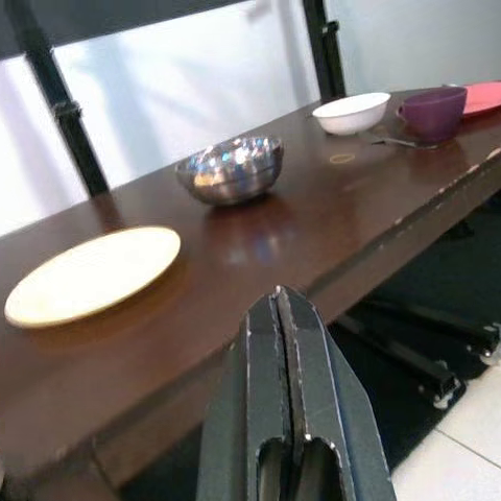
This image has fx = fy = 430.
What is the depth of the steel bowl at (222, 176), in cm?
61.4
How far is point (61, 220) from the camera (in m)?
0.795
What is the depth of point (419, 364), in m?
0.994
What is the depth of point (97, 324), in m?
0.421
